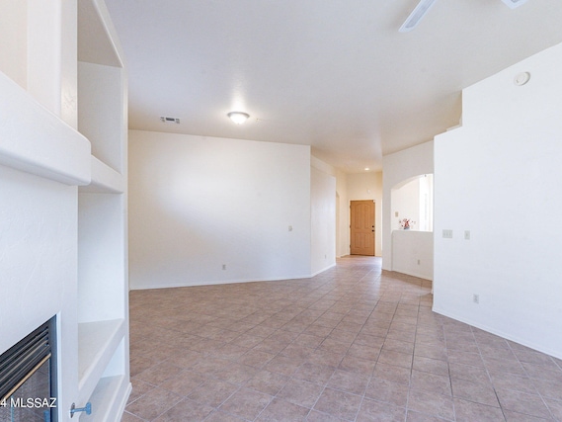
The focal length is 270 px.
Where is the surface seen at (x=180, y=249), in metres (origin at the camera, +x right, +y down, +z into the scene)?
(-1.97, 0.76, 5.36)

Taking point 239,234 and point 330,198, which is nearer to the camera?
point 239,234

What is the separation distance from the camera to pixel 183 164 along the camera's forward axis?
537cm

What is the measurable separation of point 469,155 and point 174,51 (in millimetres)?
3587

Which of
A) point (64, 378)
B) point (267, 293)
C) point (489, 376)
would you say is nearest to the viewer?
point (64, 378)

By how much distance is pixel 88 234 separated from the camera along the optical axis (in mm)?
1908

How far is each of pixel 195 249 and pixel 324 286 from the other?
8.81 feet

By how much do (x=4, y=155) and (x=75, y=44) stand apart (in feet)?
2.68

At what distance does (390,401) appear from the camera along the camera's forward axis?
1963 millimetres

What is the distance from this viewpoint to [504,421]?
5.73 feet

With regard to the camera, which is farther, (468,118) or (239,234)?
(239,234)

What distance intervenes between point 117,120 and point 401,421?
2.81 meters

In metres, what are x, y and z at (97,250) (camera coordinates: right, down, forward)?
(-1.27, 0.27, 1.91)

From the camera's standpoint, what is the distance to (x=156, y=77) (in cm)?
320

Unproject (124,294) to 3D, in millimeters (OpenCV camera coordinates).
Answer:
(-1131, 603, 1996)

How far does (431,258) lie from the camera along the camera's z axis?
19.2ft

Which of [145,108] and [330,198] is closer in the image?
[145,108]

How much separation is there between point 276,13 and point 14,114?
2.11 metres

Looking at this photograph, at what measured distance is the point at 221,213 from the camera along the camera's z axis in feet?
18.4

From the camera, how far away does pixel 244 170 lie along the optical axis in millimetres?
5717

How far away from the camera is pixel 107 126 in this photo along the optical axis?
6.32 ft

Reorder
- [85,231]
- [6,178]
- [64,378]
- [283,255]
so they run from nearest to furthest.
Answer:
[6,178] → [64,378] → [85,231] → [283,255]

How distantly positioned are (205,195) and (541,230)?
5.03 m
